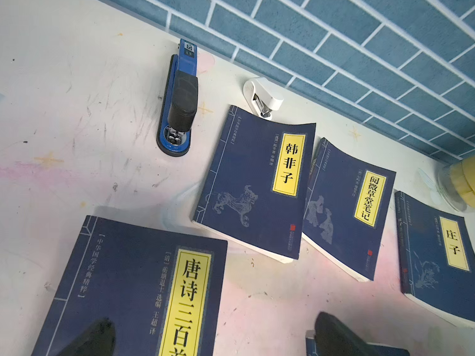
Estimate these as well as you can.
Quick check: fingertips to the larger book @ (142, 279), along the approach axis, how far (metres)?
0.071 m
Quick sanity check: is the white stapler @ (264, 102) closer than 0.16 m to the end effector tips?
no
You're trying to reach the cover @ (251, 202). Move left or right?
right
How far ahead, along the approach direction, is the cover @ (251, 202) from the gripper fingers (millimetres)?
172 mm
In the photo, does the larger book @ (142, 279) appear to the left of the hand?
yes
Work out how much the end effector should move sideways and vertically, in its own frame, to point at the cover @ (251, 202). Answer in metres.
0.046 m right, then 0.037 m down
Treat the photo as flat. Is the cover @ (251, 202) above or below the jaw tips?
above
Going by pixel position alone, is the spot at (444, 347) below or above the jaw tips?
below
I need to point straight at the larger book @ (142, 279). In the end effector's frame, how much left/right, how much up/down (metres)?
0.062 m left, then 0.052 m down
